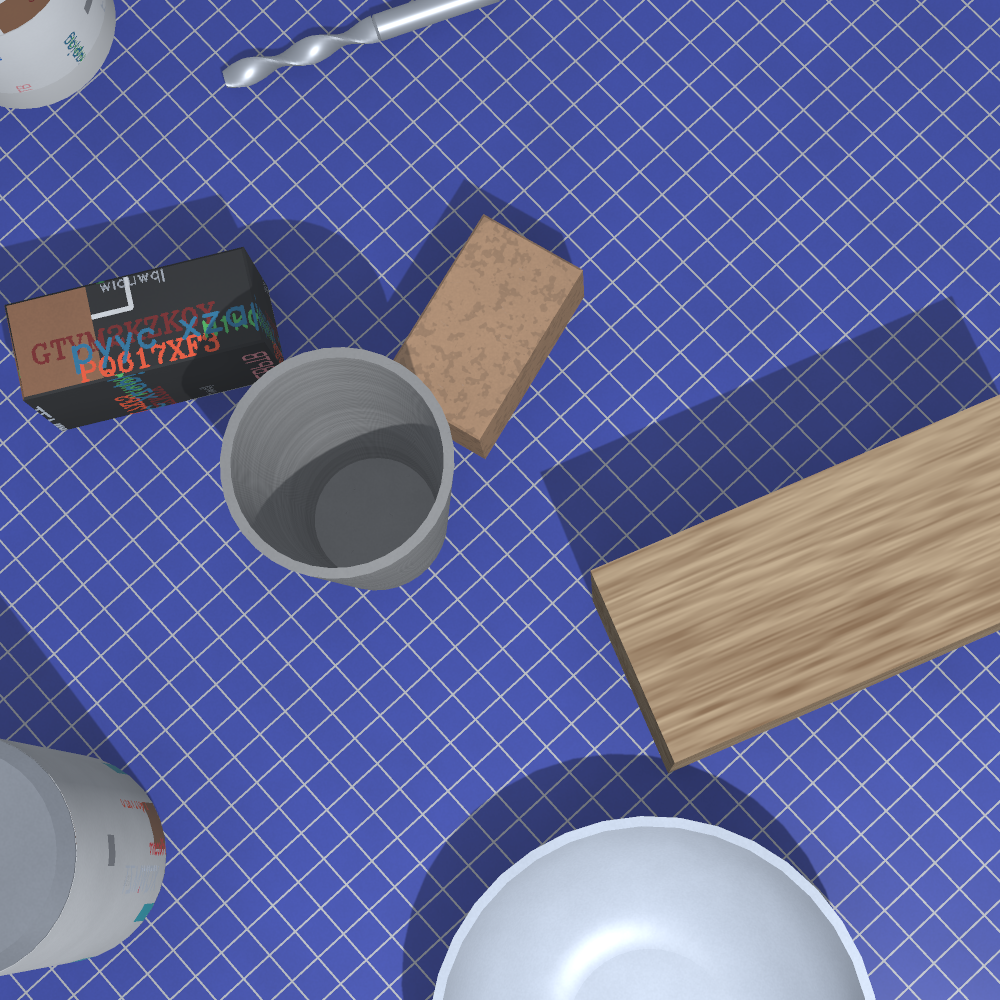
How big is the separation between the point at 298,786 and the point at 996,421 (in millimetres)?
249

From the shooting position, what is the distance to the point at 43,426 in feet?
2.277

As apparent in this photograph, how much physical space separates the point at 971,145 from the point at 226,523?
0.918 ft

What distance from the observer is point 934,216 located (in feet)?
2.264

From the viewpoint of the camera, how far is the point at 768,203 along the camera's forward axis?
694mm

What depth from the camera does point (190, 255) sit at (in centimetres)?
70.2

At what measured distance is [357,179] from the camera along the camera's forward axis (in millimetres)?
703

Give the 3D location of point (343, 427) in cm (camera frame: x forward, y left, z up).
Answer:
(64.7, 4.9, 2.3)

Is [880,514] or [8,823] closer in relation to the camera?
[8,823]

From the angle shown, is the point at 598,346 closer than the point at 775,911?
No

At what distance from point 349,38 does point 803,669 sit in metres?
0.271

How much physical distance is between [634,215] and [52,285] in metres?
0.199

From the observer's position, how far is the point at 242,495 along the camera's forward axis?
591 mm

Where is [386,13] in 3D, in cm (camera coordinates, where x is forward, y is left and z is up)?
(70.3, 3.9, 16.6)

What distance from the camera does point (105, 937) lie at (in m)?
0.624

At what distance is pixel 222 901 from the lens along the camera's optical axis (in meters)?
0.664

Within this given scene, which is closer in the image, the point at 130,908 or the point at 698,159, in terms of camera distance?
the point at 130,908
